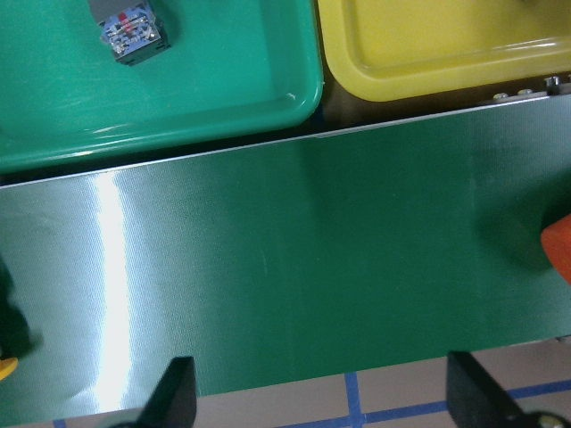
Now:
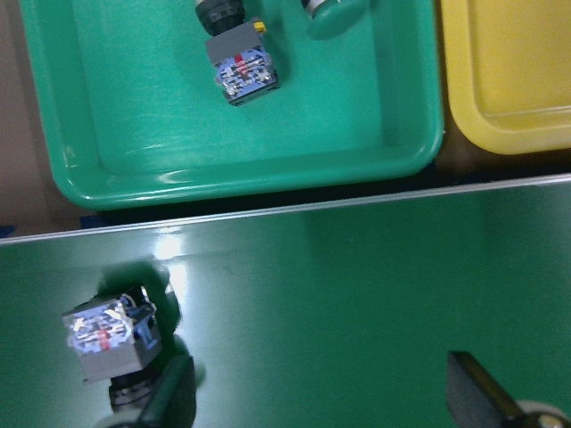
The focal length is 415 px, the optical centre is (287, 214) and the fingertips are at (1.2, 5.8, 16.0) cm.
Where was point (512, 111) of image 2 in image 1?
[385, 61]
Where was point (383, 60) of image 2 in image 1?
[268, 16]
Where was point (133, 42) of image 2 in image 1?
[23, 4]
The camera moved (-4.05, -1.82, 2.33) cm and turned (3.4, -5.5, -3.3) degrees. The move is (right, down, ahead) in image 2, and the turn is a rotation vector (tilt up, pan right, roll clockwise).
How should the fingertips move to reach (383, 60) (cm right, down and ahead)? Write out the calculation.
Match in image 1: (268, 16)
Lens distortion: small
Corrected for the turn = (268, 16) rotated by (-3.4, 5.5, 3.3) degrees = (318, 46)
Disparity in x = 318 − 383 = -65 px
Pixels from centre = 318 − 287 = 31 px
Depth = (focal length × move right − pixels from centre × move ahead) / disparity = (415 × (-4.05) − 31 × 2.33) / (-65) = (-1680.75 − 72.23) / (-65) = -1752.98 / (-65) = 27.0 cm
Right of the camera = (x − centre x) × depth / focal length = (383 − 287) × 27.0 / 415 = 6.2 cm
Down from the camera = (y − centre y) × depth / focal length = (60 − 214) × 27.0 / 415 = -10.0 cm
Offset = (right, down, depth) − fingertips = (6.2, -10.0, 27.0) − (1.2, 5.8, 16.0) = (5.0, -15.8, 11.0) cm
Between the fingers? no
